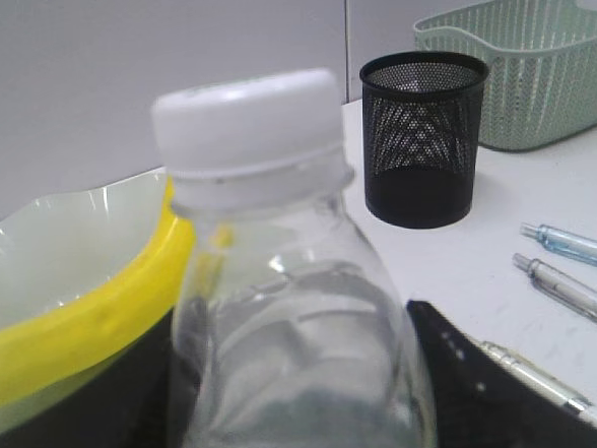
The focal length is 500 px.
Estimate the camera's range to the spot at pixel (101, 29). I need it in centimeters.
39.1 centimeters.
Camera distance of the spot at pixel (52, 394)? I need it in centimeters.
25.5 centimeters.
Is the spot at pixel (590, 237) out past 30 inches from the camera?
No.
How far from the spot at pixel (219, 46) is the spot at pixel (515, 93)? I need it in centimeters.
25.7 centimeters.
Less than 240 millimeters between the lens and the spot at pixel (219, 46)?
No.
